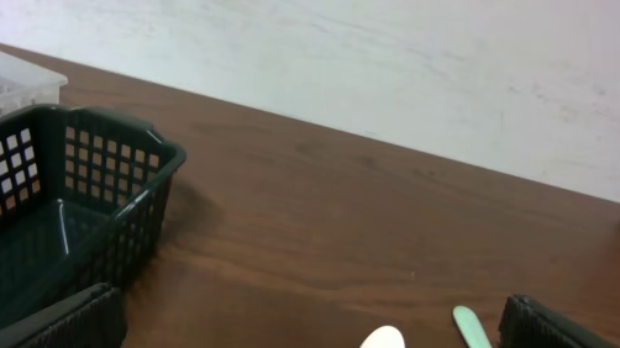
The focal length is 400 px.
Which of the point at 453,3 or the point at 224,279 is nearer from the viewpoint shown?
the point at 224,279

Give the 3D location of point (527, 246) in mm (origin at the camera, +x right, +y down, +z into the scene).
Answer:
(258, 86, 472)

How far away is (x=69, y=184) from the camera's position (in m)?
0.34

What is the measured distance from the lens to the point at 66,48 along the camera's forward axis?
59.0 centimetres

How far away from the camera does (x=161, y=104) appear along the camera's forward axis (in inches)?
21.75

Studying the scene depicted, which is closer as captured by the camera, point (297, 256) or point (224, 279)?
point (224, 279)

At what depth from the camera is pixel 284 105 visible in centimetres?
61.1

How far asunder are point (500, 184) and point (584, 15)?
24.9 centimetres

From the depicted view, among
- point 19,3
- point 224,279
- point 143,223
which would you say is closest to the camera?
point 143,223

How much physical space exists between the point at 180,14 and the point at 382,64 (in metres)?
0.29

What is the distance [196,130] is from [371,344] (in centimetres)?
34.6

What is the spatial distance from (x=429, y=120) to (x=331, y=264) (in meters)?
0.34

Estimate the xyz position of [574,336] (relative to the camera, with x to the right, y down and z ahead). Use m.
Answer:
(0.048, 0.030, 0.072)

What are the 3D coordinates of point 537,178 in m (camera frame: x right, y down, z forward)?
(0.368, 0.007, 0.644)

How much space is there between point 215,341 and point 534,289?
323 millimetres

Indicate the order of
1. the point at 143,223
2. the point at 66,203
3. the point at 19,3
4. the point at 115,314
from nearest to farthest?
the point at 115,314
the point at 143,223
the point at 66,203
the point at 19,3

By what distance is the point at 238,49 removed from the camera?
57.3cm

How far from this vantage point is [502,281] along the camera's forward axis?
403mm

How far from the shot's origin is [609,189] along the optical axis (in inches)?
25.40

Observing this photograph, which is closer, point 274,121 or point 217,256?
point 217,256

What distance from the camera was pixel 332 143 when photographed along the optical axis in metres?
0.58

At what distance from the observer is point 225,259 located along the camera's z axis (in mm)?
338

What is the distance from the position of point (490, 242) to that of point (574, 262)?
0.11 m
